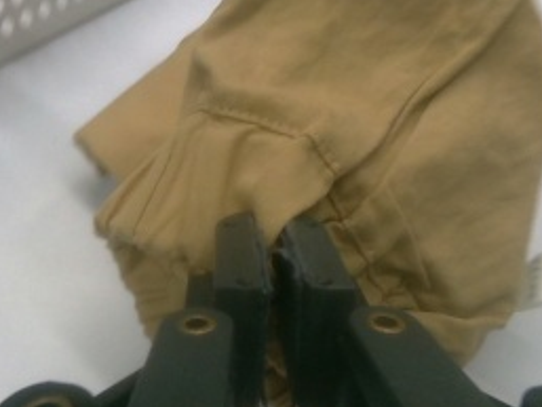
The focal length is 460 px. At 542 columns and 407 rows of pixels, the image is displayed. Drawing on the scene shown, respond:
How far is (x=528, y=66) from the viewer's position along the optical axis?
12.4 centimetres

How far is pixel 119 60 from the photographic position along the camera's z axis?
1.019 ft

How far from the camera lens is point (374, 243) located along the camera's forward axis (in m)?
0.104

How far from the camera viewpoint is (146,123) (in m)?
0.213

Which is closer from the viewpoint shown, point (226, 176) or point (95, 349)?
point (226, 176)

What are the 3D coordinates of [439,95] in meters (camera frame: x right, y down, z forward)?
(0.041, -0.026, 0.117)

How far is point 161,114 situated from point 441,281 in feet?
0.497

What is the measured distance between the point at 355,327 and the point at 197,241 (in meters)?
0.040

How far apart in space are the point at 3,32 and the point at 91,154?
0.515 feet

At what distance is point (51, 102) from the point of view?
11.08 inches

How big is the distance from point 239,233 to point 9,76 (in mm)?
285

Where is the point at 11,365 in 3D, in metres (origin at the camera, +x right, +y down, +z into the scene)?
(-0.106, 0.066, 0.174)

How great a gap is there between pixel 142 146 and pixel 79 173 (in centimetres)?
5.9

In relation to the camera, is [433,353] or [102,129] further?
[102,129]

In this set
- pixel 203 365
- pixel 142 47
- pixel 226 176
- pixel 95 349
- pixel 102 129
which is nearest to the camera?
pixel 203 365

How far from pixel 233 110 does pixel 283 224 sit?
32mm

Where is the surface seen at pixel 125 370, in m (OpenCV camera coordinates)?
(-0.058, 0.067, 0.176)

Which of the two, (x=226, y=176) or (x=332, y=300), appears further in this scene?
(x=226, y=176)

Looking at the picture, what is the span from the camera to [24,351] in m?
0.179

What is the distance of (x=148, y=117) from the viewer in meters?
0.215

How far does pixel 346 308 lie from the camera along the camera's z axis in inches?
2.96

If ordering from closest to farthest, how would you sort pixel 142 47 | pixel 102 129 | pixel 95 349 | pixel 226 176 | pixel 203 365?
pixel 203 365 → pixel 226 176 → pixel 95 349 → pixel 102 129 → pixel 142 47

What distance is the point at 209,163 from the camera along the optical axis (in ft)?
0.338
